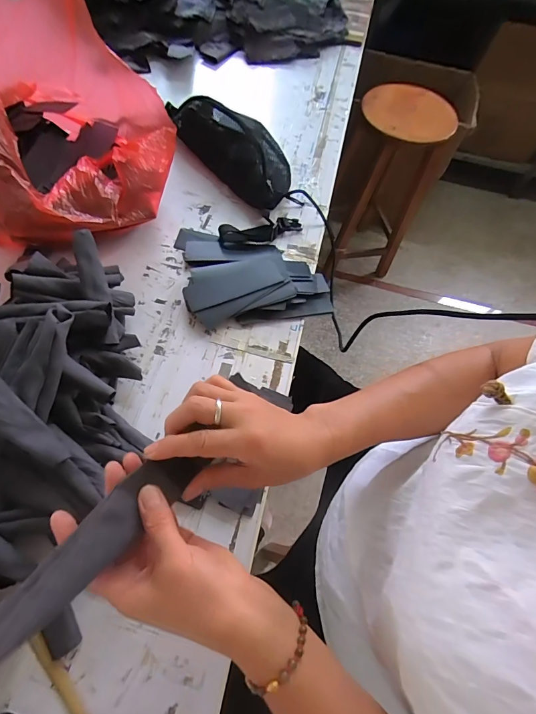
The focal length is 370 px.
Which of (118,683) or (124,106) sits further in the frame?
(124,106)

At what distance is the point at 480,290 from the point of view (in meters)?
1.767

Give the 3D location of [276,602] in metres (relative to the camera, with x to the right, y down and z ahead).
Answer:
(0.003, 0.184, 0.286)

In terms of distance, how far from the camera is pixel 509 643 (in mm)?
197

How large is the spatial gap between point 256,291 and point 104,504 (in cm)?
38.2

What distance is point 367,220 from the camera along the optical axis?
5.749 feet

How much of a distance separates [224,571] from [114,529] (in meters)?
0.085

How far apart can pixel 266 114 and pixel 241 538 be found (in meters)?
0.855

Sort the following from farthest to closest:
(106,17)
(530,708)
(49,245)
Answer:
1. (106,17)
2. (49,245)
3. (530,708)

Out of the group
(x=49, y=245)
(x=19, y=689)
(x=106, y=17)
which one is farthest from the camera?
(x=106, y=17)

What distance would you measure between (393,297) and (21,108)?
4.649 ft

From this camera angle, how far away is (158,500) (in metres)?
0.280

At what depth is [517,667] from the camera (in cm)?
18.9

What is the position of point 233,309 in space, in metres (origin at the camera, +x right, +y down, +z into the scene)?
(-0.058, -0.073, 0.560)

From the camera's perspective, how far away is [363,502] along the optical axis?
0.390 meters

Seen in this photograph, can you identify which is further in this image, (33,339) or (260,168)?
(260,168)

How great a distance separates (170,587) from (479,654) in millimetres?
177

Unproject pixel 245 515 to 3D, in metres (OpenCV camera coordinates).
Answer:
(-0.032, 0.189, 0.449)

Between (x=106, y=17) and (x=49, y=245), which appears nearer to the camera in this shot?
(x=49, y=245)

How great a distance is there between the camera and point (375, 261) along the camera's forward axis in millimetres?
1681

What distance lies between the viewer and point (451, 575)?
232 millimetres

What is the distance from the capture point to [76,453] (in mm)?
393

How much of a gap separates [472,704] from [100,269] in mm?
521
